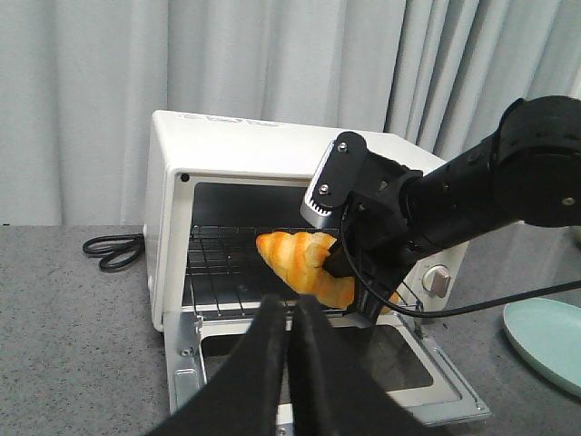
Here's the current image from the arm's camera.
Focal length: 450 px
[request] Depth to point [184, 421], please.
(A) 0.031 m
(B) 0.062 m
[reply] B
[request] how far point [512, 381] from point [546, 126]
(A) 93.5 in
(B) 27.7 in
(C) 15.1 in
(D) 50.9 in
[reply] C
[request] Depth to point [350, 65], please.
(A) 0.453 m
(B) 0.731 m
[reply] B
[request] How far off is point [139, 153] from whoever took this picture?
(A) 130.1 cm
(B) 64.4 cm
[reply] B
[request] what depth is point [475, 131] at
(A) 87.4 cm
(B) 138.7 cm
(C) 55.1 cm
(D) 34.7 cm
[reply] A
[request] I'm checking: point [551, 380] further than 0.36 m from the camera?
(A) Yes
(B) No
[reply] A
